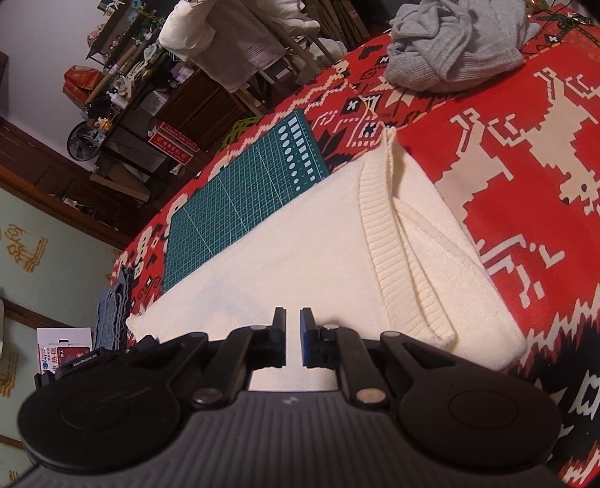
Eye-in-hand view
far object the surface at 222,81 vs the surface at 119,70: the surface at 119,70
depth to the surface at 73,305: 1.3 meters
Euclidean the surface at 217,103–the surface at 73,305: 1.7 meters
the surface at 365,20 depth (from camera): 1.3 meters
the surface at 174,25 range from camera: 0.6 meters
the surface at 217,103 z-depth: 1.8 meters
